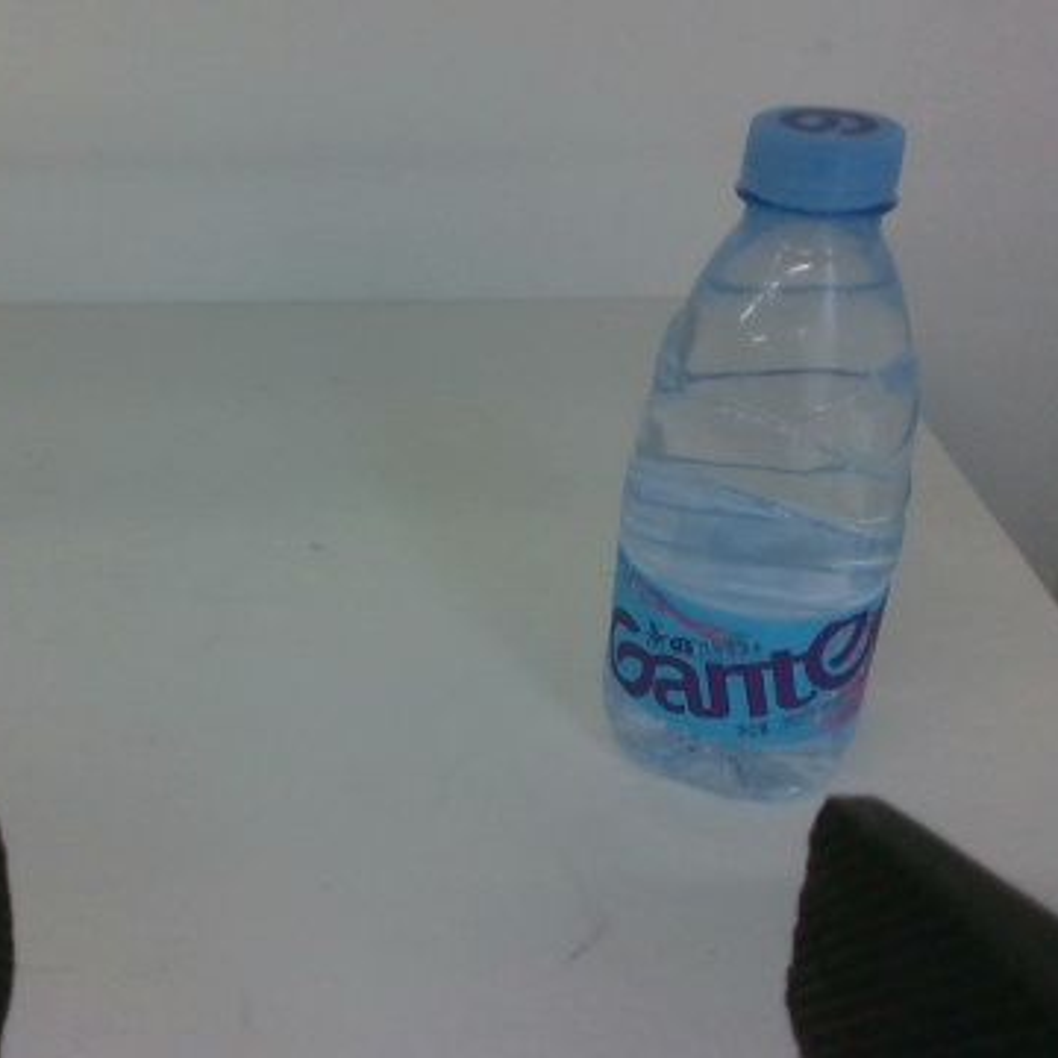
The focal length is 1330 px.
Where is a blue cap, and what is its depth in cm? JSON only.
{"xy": [824, 151], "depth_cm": 26.1}
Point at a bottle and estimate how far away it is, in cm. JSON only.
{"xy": [771, 456], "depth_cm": 29.2}
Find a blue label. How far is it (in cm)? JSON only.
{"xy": [753, 680], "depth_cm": 31.5}
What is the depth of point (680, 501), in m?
0.308
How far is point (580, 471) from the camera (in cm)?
49.5
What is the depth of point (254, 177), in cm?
61.3
